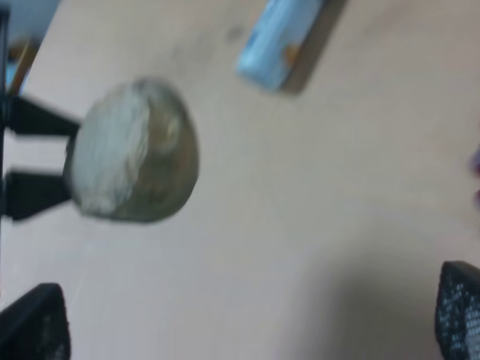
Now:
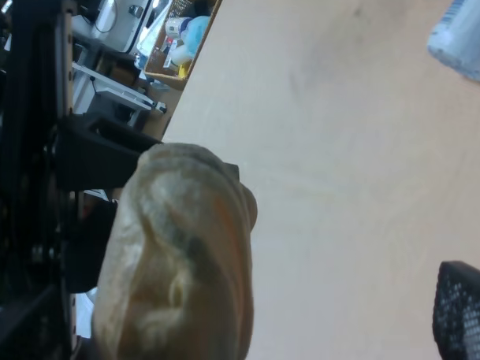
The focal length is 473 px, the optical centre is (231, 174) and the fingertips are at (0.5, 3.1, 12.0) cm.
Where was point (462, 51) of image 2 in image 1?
[260, 66]
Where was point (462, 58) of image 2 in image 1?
[260, 71]
